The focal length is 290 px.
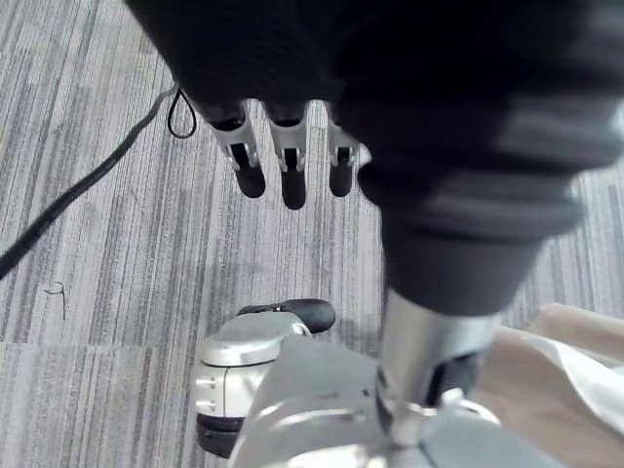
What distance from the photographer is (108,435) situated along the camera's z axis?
0.507 meters

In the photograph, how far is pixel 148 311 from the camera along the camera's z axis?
0.552m

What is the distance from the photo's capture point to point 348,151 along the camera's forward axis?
0.512ft

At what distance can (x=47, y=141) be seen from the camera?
1.910 ft

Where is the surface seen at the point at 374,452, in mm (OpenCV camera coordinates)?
(17, 65, 91)

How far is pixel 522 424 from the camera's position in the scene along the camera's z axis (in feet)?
1.040

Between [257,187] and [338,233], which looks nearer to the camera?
[257,187]

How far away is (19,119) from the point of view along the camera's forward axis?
58.1 centimetres

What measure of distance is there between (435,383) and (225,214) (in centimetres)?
58.7

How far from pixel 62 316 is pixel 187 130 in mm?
424

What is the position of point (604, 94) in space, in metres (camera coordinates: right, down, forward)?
(0.042, -0.022, 0.043)

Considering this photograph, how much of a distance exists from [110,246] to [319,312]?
1.363 ft

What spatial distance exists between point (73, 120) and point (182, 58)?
73.2cm

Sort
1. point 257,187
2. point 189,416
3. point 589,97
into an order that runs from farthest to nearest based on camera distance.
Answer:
point 189,416 → point 257,187 → point 589,97

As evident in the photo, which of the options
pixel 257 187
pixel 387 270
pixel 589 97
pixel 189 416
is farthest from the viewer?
pixel 189 416

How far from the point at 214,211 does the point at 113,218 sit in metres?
0.188

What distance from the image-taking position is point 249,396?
236mm

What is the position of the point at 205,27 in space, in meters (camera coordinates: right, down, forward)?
(-0.024, -0.045, 0.062)

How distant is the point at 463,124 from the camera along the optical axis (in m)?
0.047

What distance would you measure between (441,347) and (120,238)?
0.649 meters

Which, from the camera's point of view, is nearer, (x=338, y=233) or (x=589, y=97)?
(x=589, y=97)

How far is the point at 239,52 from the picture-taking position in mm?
66

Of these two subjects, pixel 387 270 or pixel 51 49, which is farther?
pixel 51 49
